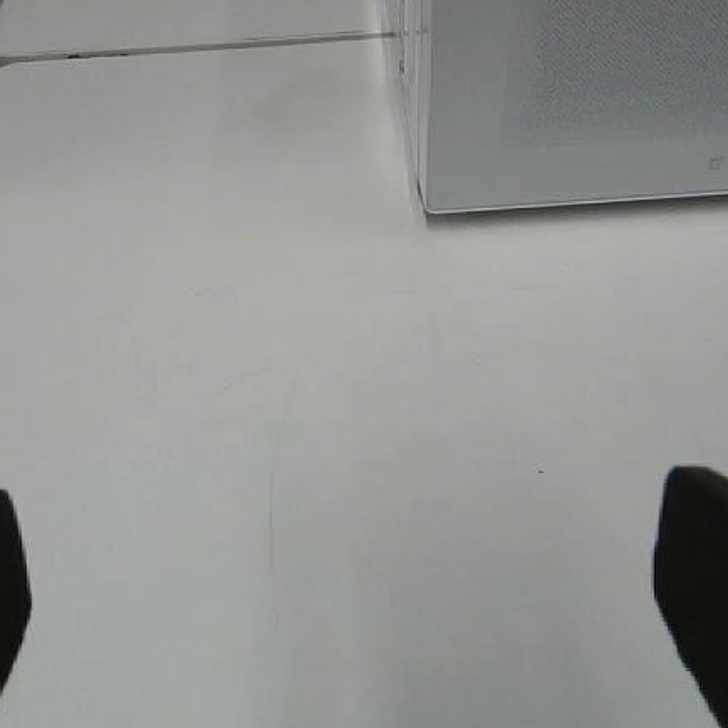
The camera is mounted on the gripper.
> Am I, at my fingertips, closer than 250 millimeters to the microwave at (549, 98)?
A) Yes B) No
B) No
